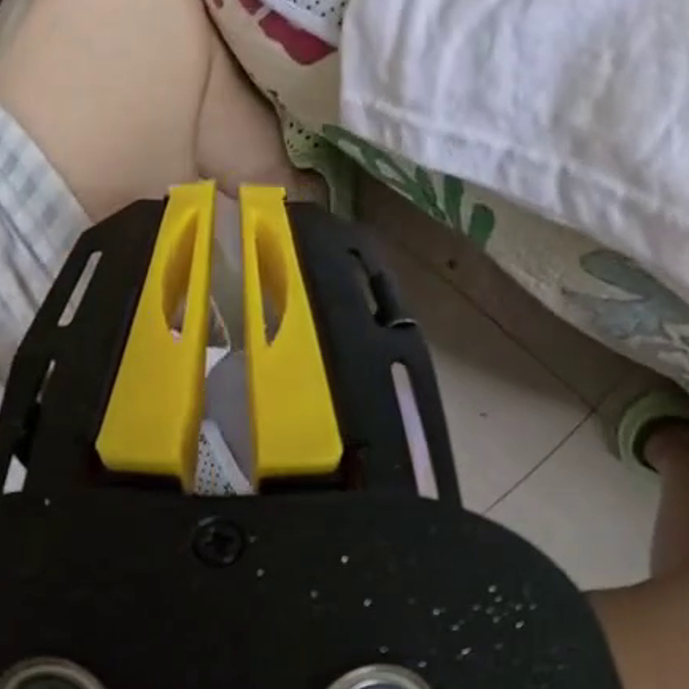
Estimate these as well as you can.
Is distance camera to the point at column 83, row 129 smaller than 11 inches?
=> yes
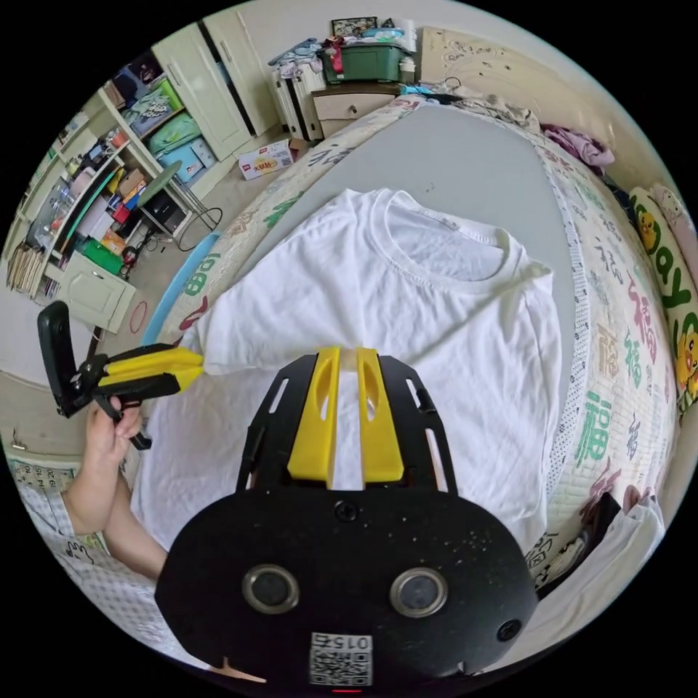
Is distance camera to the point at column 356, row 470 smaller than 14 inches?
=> yes
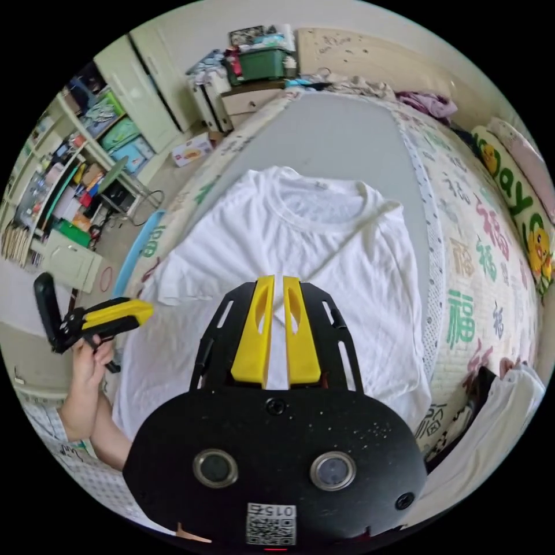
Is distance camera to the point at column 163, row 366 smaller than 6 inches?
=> no
